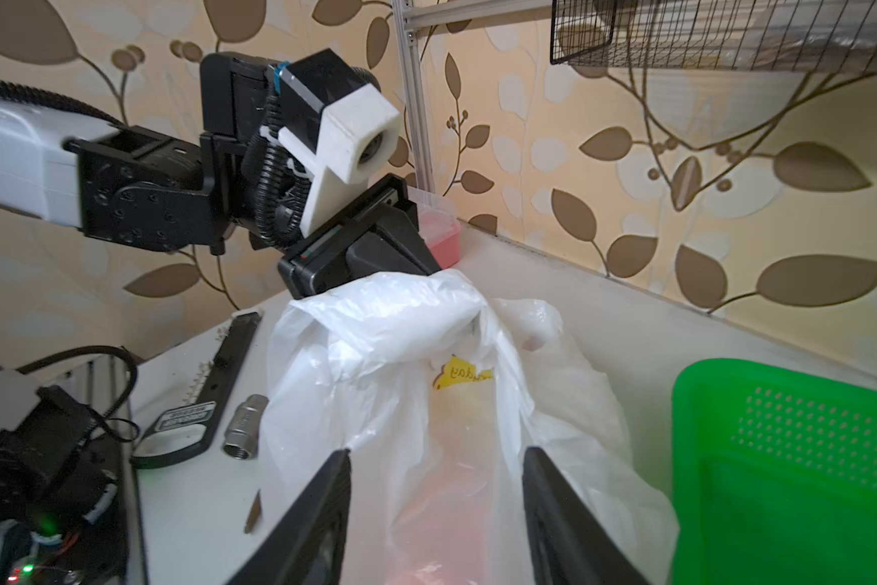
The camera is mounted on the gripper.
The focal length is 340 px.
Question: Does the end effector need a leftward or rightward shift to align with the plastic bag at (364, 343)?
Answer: left

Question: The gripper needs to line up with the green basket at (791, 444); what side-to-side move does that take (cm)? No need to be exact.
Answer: 35 right

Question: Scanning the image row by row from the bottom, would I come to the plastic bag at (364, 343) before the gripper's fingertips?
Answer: no

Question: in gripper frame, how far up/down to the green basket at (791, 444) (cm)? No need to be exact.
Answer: 19 down

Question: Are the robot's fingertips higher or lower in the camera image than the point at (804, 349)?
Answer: lower

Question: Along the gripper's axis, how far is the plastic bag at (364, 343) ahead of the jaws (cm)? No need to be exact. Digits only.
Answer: 5

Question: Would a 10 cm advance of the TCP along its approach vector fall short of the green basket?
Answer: yes

